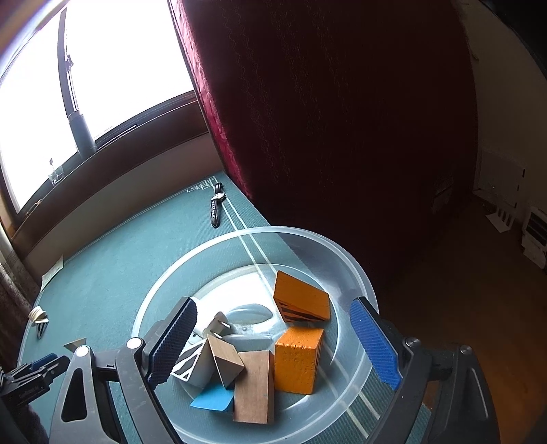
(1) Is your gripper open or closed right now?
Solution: Open
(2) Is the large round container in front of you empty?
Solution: No, it isn't
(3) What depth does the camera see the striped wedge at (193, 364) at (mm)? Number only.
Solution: 134
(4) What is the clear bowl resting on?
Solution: The teal tabletop
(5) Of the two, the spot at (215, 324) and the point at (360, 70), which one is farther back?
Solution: point at (360, 70)
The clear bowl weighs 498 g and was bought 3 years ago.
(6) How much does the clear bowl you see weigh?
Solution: 498 g
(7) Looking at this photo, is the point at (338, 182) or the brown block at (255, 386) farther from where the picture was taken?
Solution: point at (338, 182)
